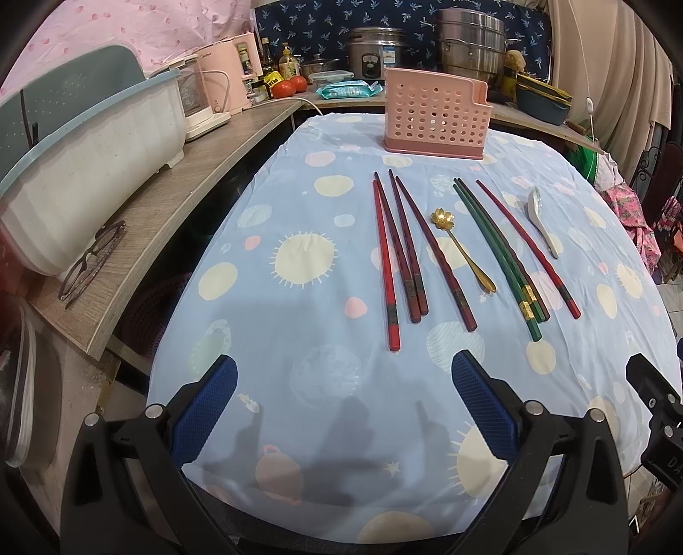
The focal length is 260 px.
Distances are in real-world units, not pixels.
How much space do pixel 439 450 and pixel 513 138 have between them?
2.276ft

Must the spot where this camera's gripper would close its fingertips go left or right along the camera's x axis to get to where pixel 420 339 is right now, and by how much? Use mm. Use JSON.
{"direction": "right", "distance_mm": 61}

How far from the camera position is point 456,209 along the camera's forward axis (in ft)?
0.966

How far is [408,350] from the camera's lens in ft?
0.619

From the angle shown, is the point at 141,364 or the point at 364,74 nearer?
the point at 141,364

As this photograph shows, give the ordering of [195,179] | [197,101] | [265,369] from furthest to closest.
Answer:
[197,101] > [195,179] > [265,369]

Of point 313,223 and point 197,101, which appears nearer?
point 313,223

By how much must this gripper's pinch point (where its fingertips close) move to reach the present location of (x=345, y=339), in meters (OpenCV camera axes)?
(0.003, 0.013, 0.068)

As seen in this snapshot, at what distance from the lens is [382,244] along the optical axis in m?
0.260

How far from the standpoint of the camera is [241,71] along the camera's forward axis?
0.536m

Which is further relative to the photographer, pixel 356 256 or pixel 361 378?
pixel 356 256

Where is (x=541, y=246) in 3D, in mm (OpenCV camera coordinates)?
(238, -36, 247)

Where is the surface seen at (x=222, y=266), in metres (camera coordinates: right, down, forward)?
(-0.127, -0.012, 0.259)

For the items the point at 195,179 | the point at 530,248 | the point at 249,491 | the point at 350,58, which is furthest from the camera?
the point at 350,58

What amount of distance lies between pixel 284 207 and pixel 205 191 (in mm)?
117

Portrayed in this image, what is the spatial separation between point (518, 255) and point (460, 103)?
26.6 cm

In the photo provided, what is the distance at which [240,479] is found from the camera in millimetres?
128

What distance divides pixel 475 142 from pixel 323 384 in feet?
1.458

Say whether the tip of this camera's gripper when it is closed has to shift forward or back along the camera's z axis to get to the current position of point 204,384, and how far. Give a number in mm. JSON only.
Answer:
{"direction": "back", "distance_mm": 47}

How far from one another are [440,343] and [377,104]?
0.699 metres

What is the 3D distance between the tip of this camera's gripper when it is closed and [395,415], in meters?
0.074

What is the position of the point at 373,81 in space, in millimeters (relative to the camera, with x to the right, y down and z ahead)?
(120, -744, 791)

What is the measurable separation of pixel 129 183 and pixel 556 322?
564 mm

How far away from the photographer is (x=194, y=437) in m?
0.067

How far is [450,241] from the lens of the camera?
0.851 ft

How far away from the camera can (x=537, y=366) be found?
0.531ft

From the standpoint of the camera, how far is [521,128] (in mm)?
585
